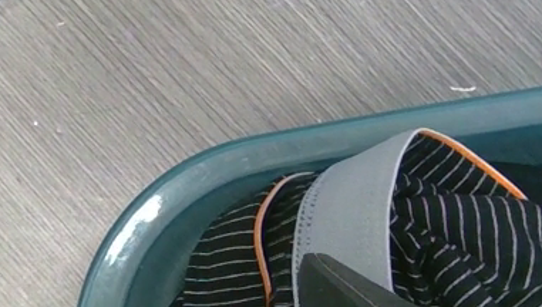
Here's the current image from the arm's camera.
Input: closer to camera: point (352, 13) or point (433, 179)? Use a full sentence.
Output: The nearer to the camera, of point (352, 13) and point (433, 179), is point (433, 179).
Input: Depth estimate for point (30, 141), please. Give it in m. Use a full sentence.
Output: In this image, the depth of point (30, 141) is roughly 0.285 m.
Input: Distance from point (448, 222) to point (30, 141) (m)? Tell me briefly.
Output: The Euclidean distance from point (30, 141) to point (448, 222) measures 0.190 m.
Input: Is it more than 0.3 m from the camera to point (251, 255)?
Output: nope
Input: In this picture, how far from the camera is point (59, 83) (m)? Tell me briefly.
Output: Point (59, 83) has a depth from the camera of 0.291 m.
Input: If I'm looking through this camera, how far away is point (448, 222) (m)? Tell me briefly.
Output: The camera depth at point (448, 222) is 0.211 m.
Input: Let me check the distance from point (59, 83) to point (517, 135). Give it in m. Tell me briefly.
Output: Straight-line distance, point (59, 83) to point (517, 135): 0.198 m.
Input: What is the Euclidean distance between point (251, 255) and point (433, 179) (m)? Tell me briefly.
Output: distance from point (251, 255) to point (433, 179) is roughly 0.067 m
